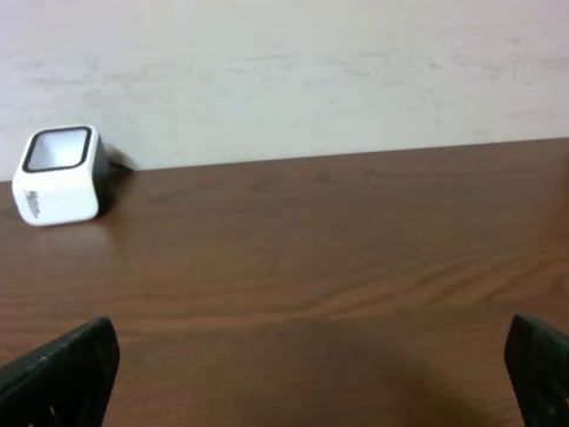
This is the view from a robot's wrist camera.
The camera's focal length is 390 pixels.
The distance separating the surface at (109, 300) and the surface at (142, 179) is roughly 0.260 meters.
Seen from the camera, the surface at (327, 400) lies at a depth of 0.255 meters.
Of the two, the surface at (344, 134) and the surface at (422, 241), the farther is the surface at (344, 134).
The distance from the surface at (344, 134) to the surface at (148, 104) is 0.291 meters.
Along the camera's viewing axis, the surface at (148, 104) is 0.558 meters out.
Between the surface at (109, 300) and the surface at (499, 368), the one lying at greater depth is the surface at (109, 300).
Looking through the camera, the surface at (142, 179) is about 0.579 meters away.
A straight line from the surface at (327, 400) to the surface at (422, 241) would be 0.208 meters long.
